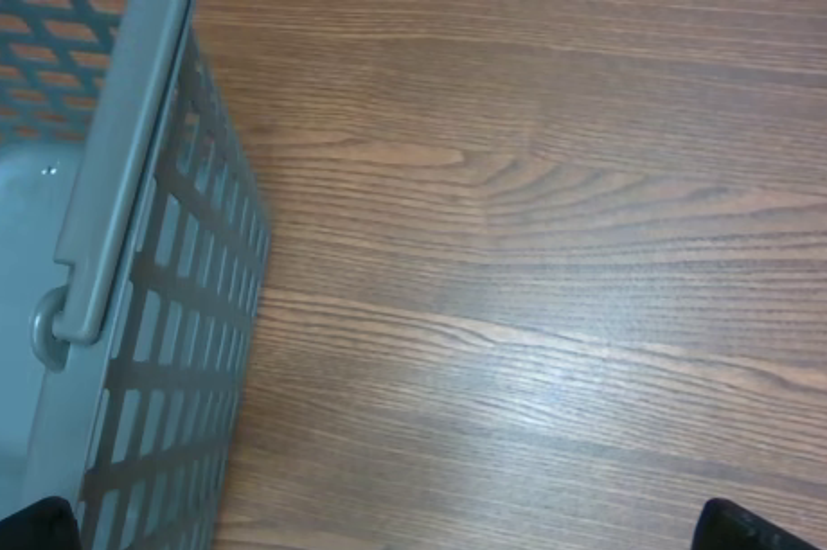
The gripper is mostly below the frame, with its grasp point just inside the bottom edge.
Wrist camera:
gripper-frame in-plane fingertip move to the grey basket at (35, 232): 26.0 cm left and 5.9 cm down.
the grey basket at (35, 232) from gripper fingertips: 44.5 cm.
